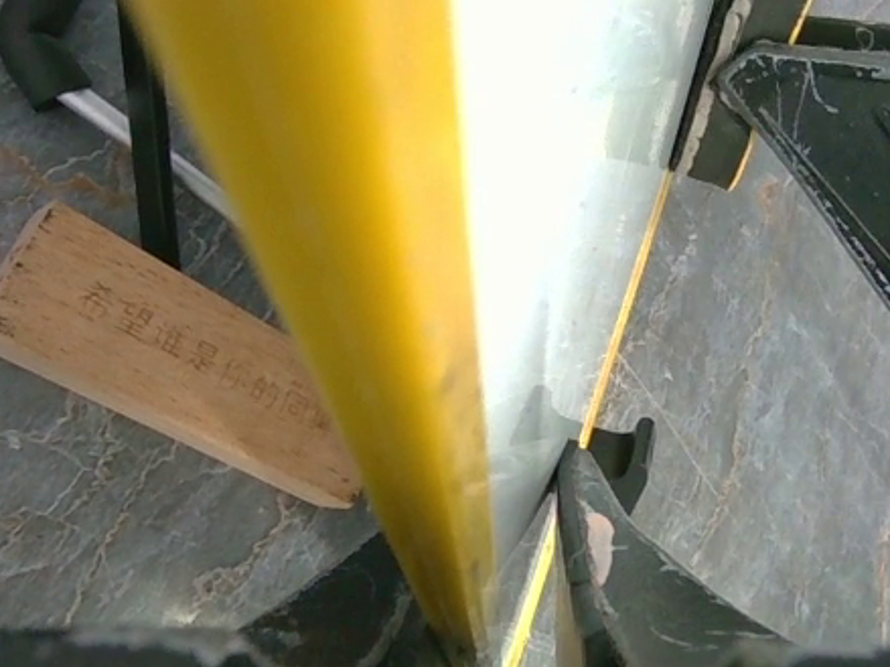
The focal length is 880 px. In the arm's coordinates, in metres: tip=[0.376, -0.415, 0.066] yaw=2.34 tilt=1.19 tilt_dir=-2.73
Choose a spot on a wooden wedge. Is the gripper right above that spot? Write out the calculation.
Wooden wedge: pixel (161, 357)
Spot straight below the gripper: (338, 458)
Offset right in the picture ≈ -0.044 m
Offset up in the picture ≈ 0.016 m
Picture right, in the arm's axes = (cos(yaw), sin(yaw)) = (cos(2.34), sin(2.34)) = (-0.696, 0.718)
Picture up, in the arm's axes = (-sin(yaw), cos(yaw)) = (-0.718, -0.696)
Move = offset right × picture right + offset up × picture up = -0.044 × (-0.696, 0.718) + 0.016 × (-0.718, -0.696) = (0.019, -0.043) m
Goal = tip + move = (0.376, -0.415) + (0.019, -0.043) = (0.395, -0.458) m
Distance to move = √(0.019² + (-0.043)²) = 0.047 m
Lined up (within 0.02 m)? 0.047 ≥ 0.02, so no
